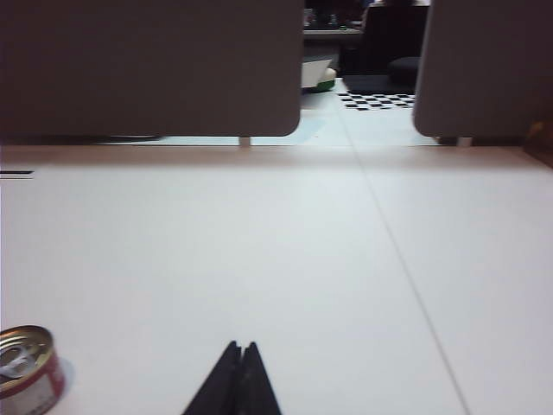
<question>Next: depth of pixel (x=46, y=118) minus depth of pixel (x=346, y=373).</question>
<answer>417 millimetres</answer>
<question>Next: depth of pixel (x=144, y=57) minus depth of pixel (x=85, y=386).</question>
<answer>370 millimetres</answer>
<question>Next: depth of pixel (x=188, y=207) minus depth of pixel (x=523, y=296).</question>
<answer>159 millimetres</answer>
